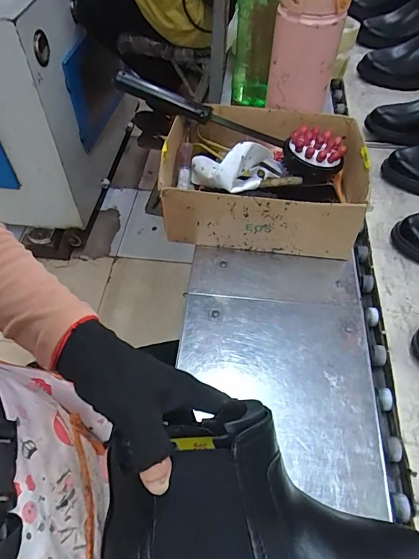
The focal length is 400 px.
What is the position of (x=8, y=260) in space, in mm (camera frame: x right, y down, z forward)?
(-159, -15, 318)

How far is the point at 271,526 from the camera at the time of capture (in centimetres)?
28.7

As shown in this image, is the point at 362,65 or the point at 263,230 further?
the point at 362,65

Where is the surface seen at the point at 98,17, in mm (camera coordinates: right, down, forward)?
(-350, -829, 1275)

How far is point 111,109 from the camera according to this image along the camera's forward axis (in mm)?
1433

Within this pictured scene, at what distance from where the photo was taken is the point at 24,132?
116.1 cm

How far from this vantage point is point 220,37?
34.16 inches

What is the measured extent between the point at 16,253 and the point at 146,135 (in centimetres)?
120.1

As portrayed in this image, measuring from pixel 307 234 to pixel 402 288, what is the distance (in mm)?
169

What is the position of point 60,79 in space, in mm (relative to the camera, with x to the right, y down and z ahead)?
(-431, -580, 1167)

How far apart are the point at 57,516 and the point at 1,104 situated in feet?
3.73

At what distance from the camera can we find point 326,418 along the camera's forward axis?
1.443ft

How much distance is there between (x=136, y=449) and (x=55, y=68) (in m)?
1.18

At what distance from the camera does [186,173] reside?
0.59 m

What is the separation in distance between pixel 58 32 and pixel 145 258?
745 mm

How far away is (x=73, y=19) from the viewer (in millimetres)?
1231

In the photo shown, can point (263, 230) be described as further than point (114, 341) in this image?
Yes

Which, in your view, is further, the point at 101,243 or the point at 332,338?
the point at 101,243

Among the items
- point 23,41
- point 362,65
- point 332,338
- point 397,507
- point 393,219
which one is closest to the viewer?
point 397,507

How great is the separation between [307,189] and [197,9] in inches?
26.90

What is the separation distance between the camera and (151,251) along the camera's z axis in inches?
59.87

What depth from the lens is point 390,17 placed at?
1.00 m

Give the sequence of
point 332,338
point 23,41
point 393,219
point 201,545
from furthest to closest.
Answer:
point 23,41 > point 393,219 > point 332,338 > point 201,545
